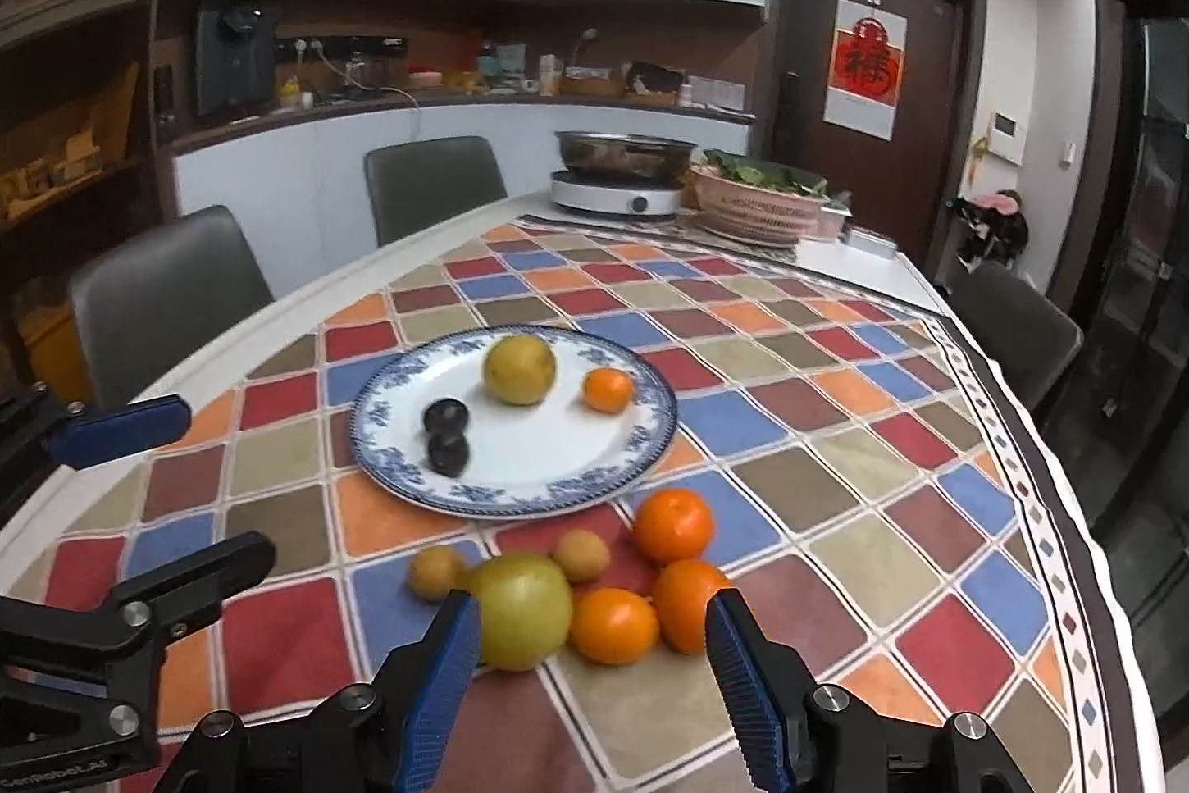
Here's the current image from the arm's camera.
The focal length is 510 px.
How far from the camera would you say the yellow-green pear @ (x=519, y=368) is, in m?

0.322 meters

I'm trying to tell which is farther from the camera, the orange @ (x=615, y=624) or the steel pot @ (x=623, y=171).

The steel pot

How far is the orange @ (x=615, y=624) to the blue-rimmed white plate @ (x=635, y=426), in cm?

16.0 centimeters

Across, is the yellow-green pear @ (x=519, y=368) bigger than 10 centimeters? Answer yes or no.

No

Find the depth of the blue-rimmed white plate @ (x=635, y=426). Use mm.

328 millimeters

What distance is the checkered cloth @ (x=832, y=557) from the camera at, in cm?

26.3 centimeters

